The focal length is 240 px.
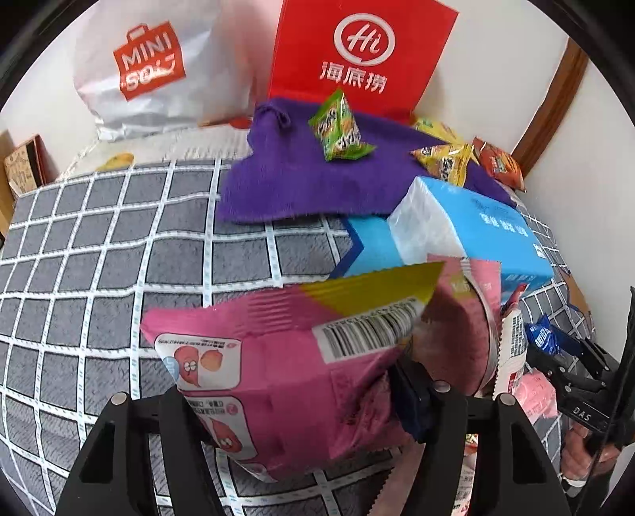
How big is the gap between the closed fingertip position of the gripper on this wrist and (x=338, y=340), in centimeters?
6.0

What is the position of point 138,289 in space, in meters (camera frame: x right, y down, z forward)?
(-0.104, 0.008, 0.118)

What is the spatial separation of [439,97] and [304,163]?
404 millimetres

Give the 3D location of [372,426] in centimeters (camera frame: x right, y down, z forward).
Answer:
(2.0, 5.2, 7.1)

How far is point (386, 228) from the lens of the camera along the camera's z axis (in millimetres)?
192

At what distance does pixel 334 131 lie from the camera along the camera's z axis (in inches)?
8.88

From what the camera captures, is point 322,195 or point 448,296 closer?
point 448,296

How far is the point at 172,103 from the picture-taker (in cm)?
20.6

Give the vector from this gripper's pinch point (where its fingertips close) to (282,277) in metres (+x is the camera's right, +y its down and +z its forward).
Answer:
(-0.018, -0.034, 0.015)

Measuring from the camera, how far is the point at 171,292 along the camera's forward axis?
0.12 m

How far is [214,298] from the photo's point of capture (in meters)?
0.13

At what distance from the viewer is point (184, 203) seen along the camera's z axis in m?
0.16

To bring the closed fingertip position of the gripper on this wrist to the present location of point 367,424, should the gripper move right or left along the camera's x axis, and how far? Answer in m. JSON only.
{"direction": "right", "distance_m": 0.019}

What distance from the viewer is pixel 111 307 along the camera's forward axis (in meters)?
0.11

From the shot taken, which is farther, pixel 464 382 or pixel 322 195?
pixel 322 195

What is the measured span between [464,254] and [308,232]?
0.341ft

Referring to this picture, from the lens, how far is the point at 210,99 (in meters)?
0.23

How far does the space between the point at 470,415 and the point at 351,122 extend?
0.26 metres

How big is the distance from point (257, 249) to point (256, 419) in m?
0.11

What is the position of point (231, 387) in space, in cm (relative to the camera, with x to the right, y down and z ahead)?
(-2.3, 3.1, 6.1)

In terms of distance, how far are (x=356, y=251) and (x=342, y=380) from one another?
11.7 cm

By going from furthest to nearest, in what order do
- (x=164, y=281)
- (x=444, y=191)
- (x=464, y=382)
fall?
(x=444, y=191) → (x=164, y=281) → (x=464, y=382)

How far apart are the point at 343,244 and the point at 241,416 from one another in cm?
13.4

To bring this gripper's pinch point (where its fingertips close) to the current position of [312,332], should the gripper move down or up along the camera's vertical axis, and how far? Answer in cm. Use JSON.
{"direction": "up", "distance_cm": 1.7}

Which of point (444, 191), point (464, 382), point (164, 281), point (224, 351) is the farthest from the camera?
point (444, 191)

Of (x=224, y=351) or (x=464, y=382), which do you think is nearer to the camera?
(x=224, y=351)

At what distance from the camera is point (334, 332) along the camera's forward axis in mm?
75
